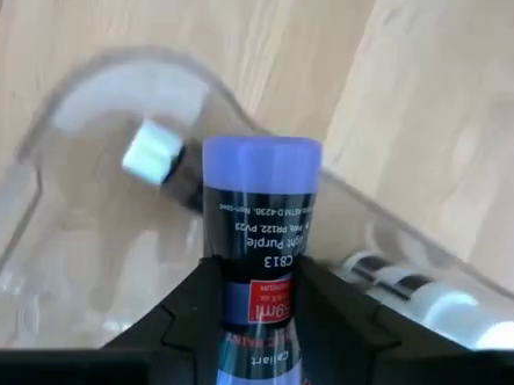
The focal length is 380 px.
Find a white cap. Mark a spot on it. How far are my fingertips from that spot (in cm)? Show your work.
Where the fingertips would meet: at (254, 273), depth: about 10.9 cm
White cap: at (154, 147), depth: about 17.1 cm
Forward = object depth - fingertip depth = 17.1 - 10.9 = 6.2 cm
Right of the fingertips: about -3.9 cm
Down from the fingertips: about -4.6 cm
Distance = sqrt(forward^2 + right^2 + down^2) = sqrt(6.2^2 + (-3.9)^2 + (-4.6)^2) = 8.6 cm
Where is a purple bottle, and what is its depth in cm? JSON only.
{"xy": [260, 169], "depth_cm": 8.7}
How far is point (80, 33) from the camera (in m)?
0.183
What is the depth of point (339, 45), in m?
0.212
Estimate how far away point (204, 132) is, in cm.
20.5
